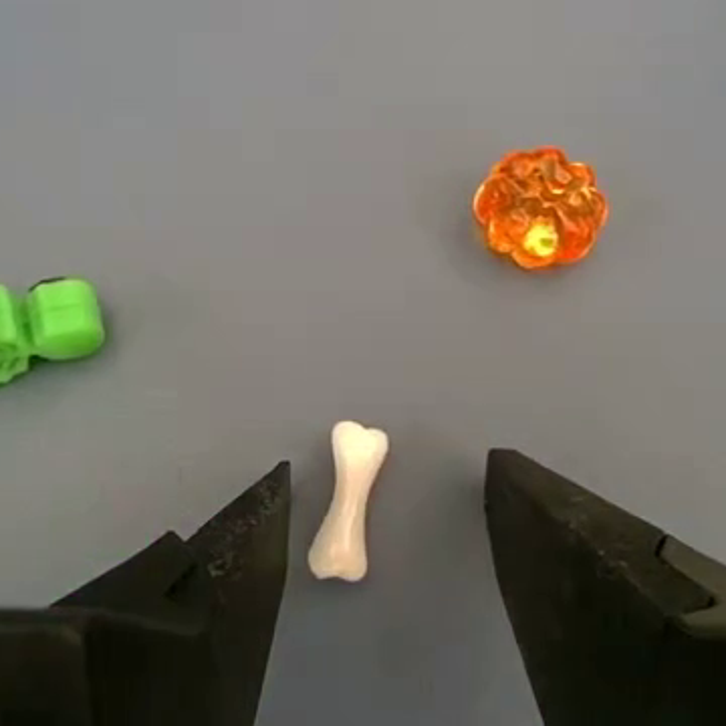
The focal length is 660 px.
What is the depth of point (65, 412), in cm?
10.6
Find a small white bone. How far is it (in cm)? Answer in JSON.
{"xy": [335, 557], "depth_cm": 9.9}
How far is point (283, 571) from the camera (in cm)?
9.1
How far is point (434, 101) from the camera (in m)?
0.129
